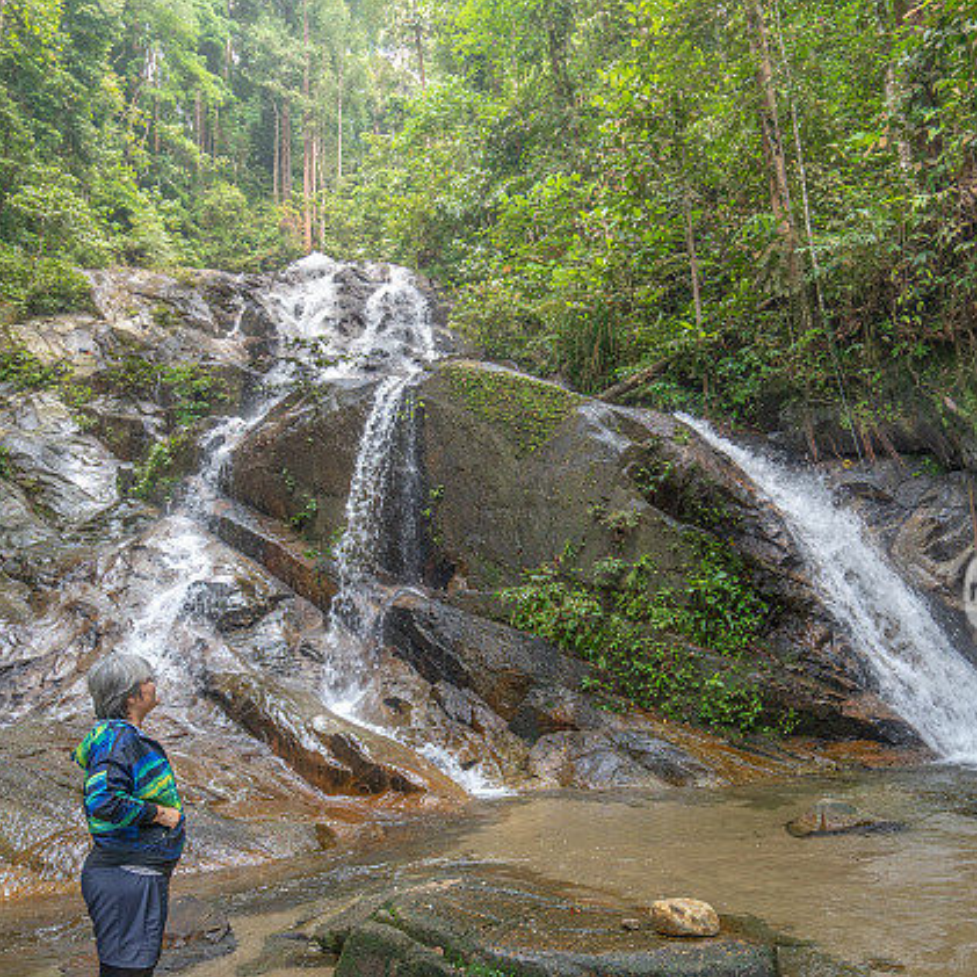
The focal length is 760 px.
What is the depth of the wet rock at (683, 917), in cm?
339.8
